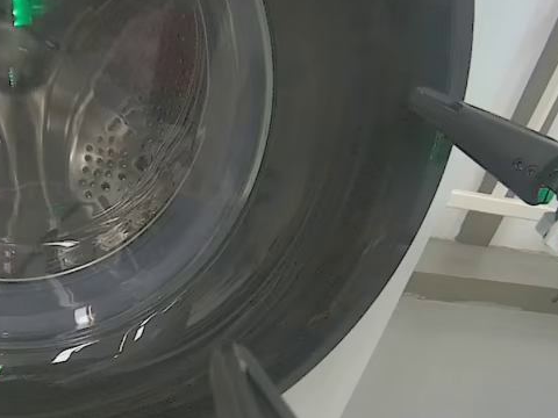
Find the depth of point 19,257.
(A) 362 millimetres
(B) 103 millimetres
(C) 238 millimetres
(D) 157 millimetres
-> A
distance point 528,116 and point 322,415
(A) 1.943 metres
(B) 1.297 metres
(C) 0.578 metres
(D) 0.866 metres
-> B
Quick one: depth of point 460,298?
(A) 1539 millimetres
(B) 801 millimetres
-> A
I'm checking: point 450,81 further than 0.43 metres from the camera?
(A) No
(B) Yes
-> A
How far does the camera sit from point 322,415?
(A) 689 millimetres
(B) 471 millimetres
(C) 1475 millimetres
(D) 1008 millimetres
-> B
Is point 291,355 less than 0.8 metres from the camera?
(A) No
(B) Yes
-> B
